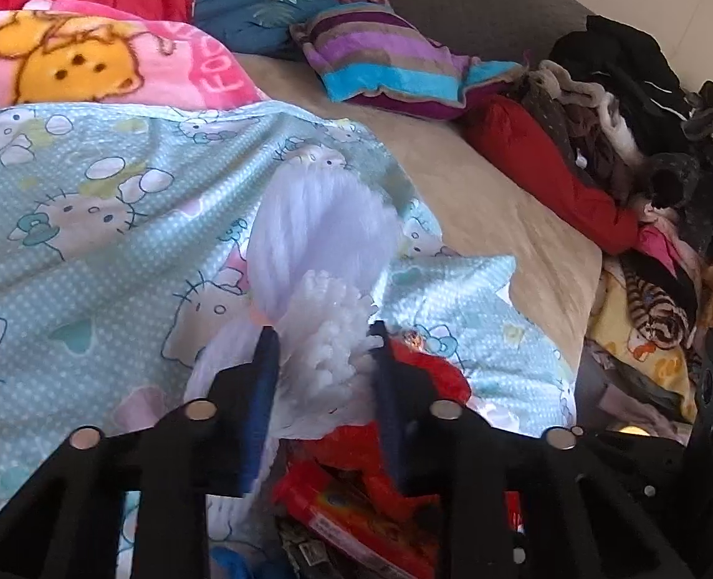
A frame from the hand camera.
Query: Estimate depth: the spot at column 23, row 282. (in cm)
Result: ~16.9 cm
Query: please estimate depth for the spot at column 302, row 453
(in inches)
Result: ~6.5 in
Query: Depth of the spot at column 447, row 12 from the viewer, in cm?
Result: ~119.3 cm
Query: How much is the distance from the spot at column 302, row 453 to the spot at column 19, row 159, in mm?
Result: ~323 mm
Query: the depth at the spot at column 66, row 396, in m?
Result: ~0.157 m
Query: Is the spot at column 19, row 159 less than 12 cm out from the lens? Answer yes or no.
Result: no
